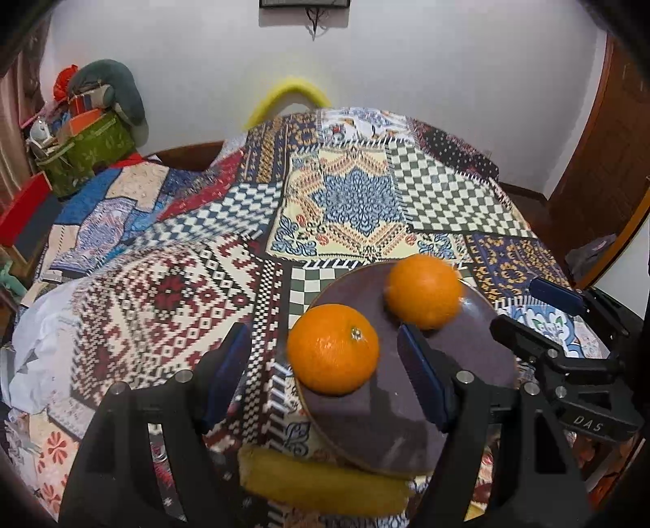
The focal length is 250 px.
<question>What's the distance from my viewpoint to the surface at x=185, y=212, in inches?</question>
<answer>12.8 inches</answer>
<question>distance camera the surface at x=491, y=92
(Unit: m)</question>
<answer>0.960 metres</answer>
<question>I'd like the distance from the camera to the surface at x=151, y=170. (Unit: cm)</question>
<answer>61.1 centimetres</answer>
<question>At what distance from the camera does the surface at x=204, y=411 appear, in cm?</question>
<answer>5.5 centimetres</answer>
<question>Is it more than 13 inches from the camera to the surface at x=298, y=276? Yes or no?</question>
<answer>no</answer>
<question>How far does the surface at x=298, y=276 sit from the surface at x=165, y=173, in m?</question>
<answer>0.681 metres</answer>
